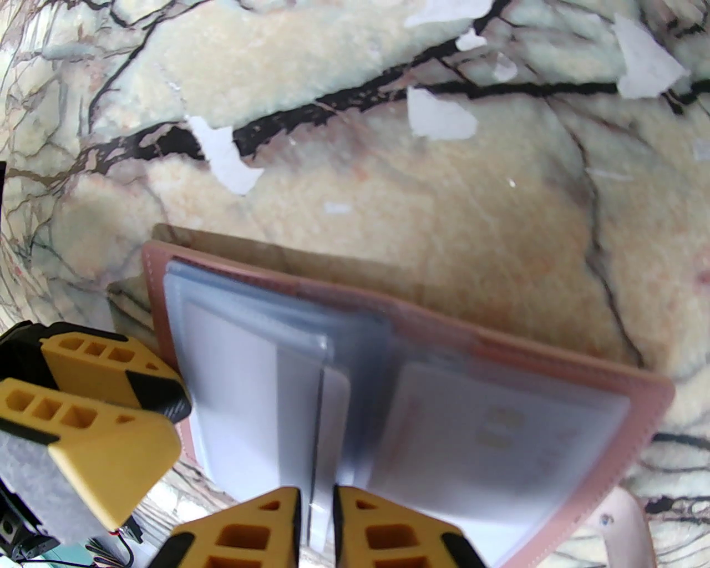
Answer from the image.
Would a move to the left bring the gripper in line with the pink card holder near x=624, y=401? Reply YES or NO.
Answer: NO
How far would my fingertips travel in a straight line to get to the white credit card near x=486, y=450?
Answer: 4.2 centimetres
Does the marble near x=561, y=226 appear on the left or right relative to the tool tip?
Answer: Right
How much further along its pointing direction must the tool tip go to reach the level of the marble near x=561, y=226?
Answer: 0.6 centimetres
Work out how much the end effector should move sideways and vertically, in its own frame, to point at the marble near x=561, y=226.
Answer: Right: 4.8 centimetres, up: 6.6 centimetres
